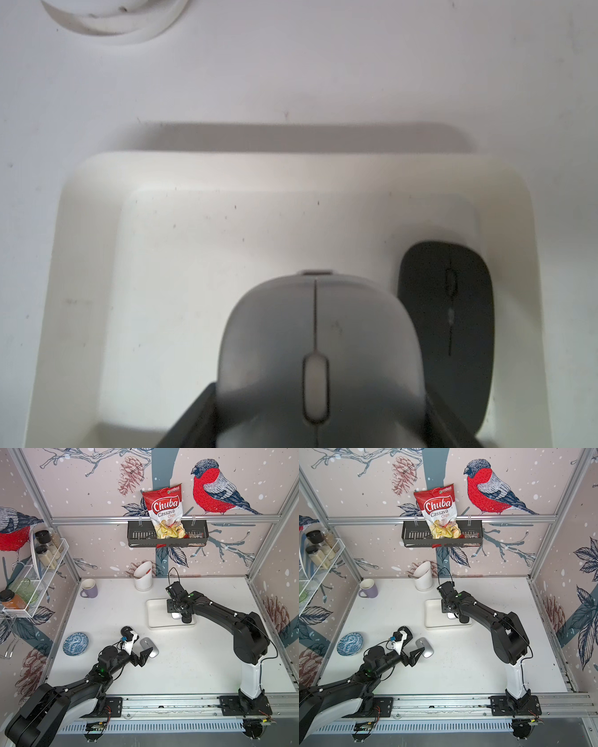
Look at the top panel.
What distance separates the grey mouse seen at (320, 357) from the camera? Round it. Write numbers in words.
Three inches
What distance separates the black mouse seen at (448, 323) from the camera? Round it. Write numbers in words.
Seven inches
What distance separates the storage box seen at (45, 333) from the camera? Round it. Write numbers in words.
Seven inches
What distance separates the spot at pixel (555, 312) from the camera? Round it. Write numbers in words.
Seven inches
What distance separates the spot at pixel (170, 281) from the camera? Round it. Write numbers in words.
Eight inches
What distance separates the spot at pixel (61, 228) from the camera? Round it. Write numbers in words.
Eight inches
Which lies at a shorter distance from the camera: the spot at pixel (357, 16) or the spot at pixel (591, 401)?
The spot at pixel (591, 401)
